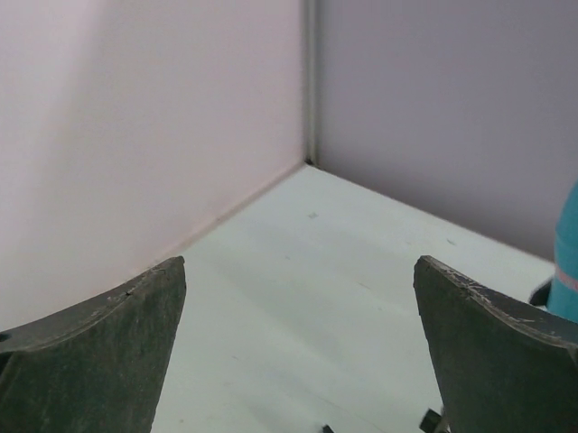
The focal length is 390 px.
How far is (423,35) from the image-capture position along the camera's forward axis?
67.9cm

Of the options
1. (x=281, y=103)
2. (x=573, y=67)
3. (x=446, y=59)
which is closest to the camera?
(x=573, y=67)

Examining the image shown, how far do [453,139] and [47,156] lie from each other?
67.6 cm

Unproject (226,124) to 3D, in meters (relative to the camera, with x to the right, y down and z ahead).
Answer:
(-0.118, -0.173, 0.740)

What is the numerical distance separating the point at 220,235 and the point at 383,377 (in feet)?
1.309

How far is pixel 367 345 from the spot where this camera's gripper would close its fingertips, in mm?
461

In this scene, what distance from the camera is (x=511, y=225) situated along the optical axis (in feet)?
2.455

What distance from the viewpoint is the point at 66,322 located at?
0.088 meters

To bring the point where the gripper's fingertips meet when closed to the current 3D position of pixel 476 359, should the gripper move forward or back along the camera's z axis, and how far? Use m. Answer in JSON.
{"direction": "back", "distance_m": 0.055}

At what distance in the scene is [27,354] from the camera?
0.216 feet

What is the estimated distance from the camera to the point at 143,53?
0.561 meters

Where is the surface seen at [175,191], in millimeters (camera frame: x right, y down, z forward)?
(-203, -45, 705)

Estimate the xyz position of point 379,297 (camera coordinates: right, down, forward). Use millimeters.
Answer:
(149, 133, 633)

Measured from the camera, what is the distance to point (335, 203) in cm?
82.9

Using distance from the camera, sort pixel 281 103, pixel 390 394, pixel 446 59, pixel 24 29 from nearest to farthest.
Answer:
pixel 24 29 → pixel 390 394 → pixel 446 59 → pixel 281 103

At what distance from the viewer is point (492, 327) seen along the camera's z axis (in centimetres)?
8.6

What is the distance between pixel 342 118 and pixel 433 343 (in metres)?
0.809

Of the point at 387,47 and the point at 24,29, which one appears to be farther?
the point at 387,47

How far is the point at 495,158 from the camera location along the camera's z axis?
0.705 metres

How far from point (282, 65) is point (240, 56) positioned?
0.122 metres

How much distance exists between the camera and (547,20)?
21.80 inches

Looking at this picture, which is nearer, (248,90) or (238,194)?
(248,90)

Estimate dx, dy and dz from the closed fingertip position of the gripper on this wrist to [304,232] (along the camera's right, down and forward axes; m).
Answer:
(0.027, 0.012, 0.612)

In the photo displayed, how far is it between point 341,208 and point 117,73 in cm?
47.6

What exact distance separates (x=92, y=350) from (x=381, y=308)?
22.57 inches

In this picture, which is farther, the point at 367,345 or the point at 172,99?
the point at 172,99

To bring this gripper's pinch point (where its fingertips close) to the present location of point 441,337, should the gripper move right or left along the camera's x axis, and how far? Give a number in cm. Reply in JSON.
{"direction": "right", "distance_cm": 4.3}
